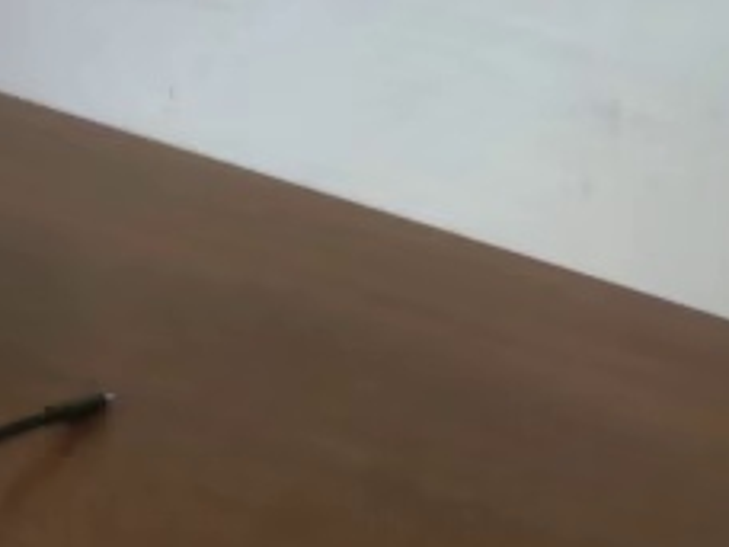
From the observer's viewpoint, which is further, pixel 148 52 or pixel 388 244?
pixel 148 52

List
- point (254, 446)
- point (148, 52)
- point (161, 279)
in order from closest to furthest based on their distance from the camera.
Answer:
point (254, 446) → point (161, 279) → point (148, 52)

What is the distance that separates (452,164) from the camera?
63.8 cm

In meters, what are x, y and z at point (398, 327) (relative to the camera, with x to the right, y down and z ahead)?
(0.019, 0.028, 0.529)

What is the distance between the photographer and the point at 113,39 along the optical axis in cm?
69.1

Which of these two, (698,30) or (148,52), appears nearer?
(698,30)

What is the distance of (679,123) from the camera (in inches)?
22.72

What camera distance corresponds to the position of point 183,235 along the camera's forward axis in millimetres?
589

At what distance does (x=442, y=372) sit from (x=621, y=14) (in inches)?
8.99

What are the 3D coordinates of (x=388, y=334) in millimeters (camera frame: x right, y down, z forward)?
(14, 31, 523)

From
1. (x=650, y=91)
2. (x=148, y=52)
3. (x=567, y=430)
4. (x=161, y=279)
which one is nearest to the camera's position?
(x=567, y=430)

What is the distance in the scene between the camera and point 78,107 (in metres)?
0.719

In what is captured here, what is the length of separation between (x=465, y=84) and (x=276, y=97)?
0.395 ft

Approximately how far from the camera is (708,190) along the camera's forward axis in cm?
58.5

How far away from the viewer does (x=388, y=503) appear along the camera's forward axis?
0.399 m

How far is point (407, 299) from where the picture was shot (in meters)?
0.560

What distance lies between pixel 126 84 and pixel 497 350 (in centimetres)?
31.7

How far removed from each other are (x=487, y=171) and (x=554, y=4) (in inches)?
4.15

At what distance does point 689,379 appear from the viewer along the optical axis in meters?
0.532

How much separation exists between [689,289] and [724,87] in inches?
4.83

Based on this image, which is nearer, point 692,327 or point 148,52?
point 692,327

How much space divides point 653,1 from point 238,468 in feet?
1.113

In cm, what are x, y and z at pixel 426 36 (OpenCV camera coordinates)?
(3.9, -13.6, 61.5)
